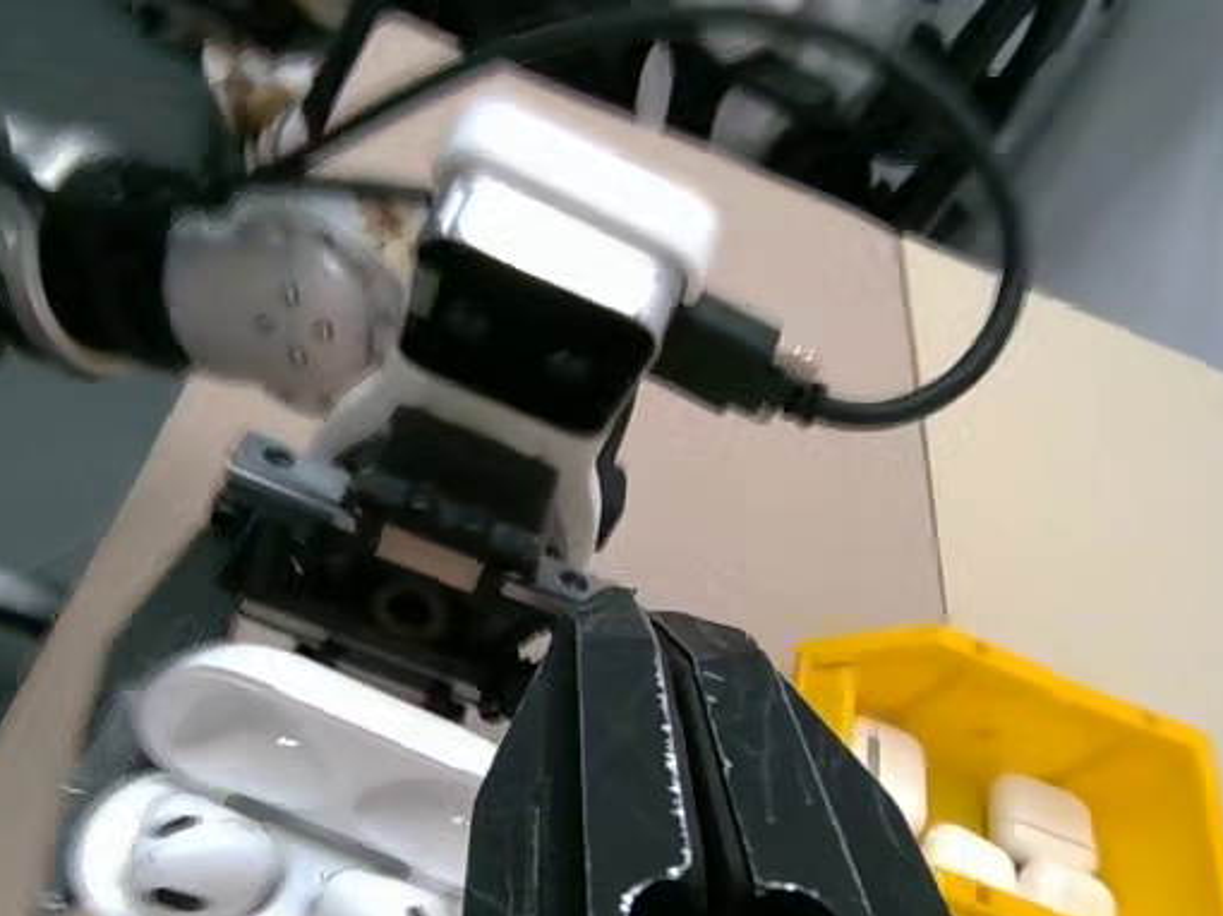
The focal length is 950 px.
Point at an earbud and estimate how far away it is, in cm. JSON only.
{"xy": [205, 864], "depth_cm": 11.5}
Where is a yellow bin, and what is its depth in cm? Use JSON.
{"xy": [989, 713], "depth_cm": 40.7}
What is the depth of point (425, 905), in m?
0.123
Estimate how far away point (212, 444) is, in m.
0.407
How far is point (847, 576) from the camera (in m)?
0.485
